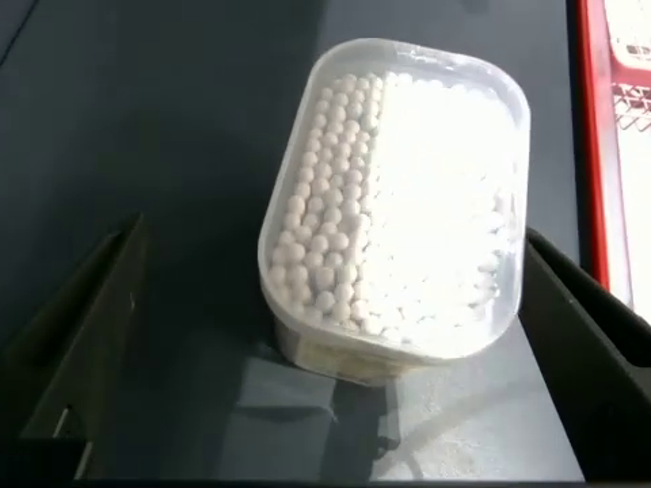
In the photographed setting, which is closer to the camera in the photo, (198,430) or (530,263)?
(530,263)

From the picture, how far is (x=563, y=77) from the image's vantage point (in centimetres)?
23.2

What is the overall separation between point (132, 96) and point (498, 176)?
7.13 inches

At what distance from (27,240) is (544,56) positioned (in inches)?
10.34

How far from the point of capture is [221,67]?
8.92 inches

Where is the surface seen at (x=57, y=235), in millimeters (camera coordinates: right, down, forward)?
(-117, -4, 187)

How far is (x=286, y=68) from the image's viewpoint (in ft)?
0.746

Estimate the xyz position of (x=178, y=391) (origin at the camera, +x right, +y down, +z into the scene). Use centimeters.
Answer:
(-5.6, 5.6, 16.5)

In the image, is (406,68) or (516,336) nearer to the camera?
(406,68)

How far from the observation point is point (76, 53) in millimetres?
226

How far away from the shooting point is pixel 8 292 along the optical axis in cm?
17.6

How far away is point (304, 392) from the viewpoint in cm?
16.9

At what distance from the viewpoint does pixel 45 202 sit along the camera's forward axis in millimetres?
193

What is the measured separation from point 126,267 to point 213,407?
7.9cm

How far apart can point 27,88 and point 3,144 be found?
0.110ft

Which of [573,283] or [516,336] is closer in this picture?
[573,283]

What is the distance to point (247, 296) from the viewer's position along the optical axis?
18.3 cm

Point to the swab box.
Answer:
[400, 204]
